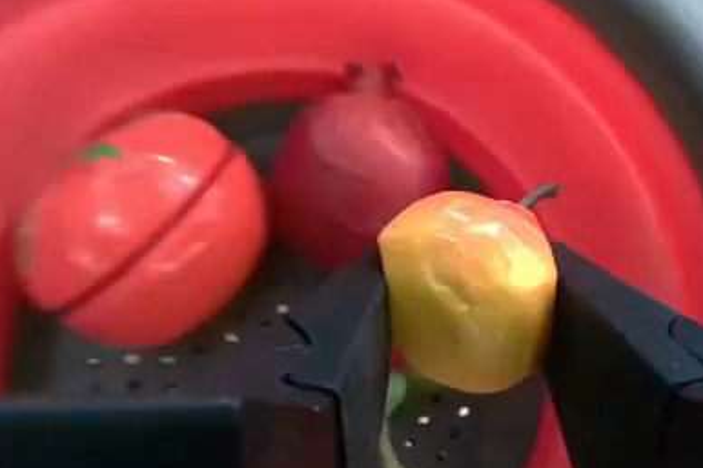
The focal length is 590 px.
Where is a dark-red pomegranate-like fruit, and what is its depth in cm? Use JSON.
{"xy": [361, 161], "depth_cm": 13.9}
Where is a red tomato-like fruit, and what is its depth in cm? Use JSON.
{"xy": [142, 228], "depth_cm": 12.3}
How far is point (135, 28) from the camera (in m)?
0.141
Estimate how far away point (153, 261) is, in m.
0.124
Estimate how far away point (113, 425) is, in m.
0.033
